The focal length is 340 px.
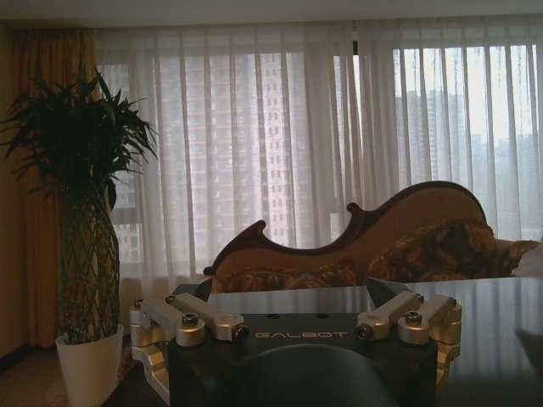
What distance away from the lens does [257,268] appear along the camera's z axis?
1.75m

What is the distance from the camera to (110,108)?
159.8cm

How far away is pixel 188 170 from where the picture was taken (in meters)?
2.51

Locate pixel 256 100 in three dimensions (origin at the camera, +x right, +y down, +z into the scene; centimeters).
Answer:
(-12.0, -81.3, 252.6)

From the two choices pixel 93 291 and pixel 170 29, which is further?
pixel 170 29

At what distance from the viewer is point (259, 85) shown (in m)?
2.53

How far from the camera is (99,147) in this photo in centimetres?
172.6

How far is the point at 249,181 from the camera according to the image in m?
2.53

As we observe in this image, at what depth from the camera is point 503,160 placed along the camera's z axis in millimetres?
2592

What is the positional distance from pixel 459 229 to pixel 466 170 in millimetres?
1120

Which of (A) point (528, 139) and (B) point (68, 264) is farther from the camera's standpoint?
(A) point (528, 139)

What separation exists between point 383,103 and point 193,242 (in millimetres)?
1819

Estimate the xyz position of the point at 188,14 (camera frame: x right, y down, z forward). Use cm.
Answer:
(-55.9, -129.0, 221.4)

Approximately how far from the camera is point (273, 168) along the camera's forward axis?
253.8 cm

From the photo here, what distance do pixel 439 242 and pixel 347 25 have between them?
1819mm

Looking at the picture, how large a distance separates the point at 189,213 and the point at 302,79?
4.360 feet

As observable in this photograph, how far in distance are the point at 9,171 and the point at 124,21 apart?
1.29m

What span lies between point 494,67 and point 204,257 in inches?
106.34

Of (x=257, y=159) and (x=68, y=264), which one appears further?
(x=257, y=159)

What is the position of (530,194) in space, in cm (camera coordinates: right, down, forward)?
(202.1, -10.3, 258.8)

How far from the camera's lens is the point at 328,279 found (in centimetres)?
172.3
